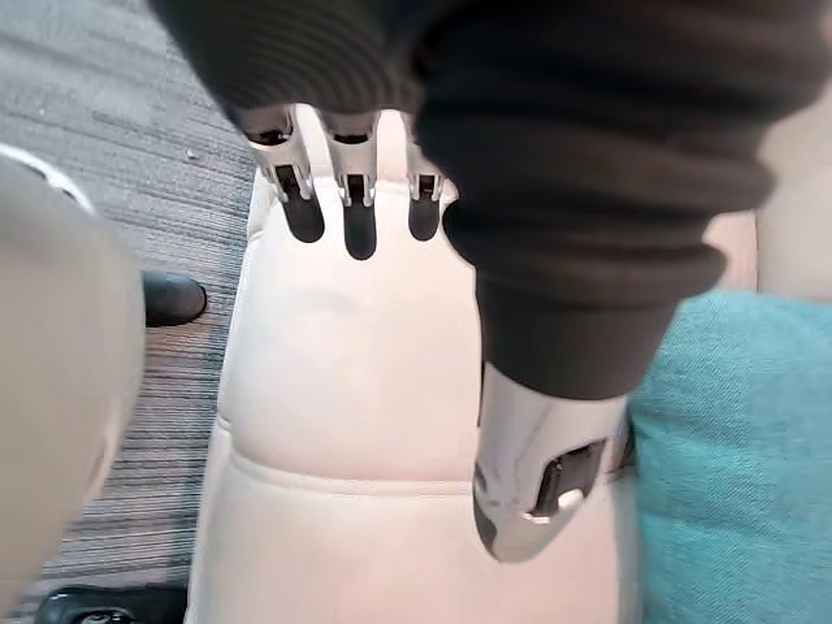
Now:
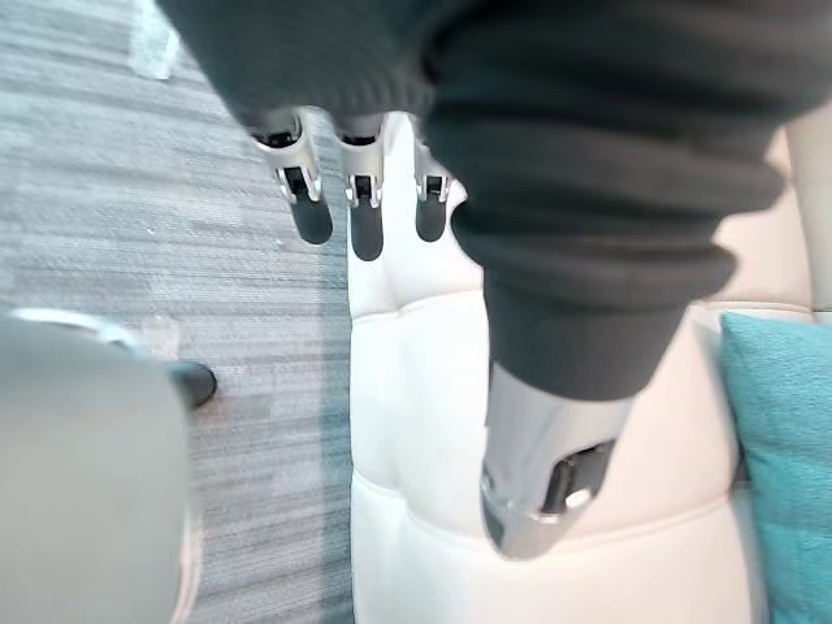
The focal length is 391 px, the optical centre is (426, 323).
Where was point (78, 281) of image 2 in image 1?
out of view
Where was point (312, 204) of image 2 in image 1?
on the gripper
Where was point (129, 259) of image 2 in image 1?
[9, 136]
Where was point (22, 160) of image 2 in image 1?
out of view
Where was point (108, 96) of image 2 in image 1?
out of view
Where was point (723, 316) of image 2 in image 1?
hidden
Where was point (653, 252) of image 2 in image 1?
on the gripper
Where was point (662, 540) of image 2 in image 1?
hidden
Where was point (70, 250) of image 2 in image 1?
out of view
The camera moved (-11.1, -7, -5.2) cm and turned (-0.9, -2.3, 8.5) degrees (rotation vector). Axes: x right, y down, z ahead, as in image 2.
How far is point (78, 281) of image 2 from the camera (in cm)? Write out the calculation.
In image 1: out of view, so can't triangulate
Estimated depth ≈ 51.1 cm
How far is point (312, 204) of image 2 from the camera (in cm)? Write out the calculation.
In image 1: it moves with the camera, so can't triangulate
Estimated depth ≈ 15.7 cm
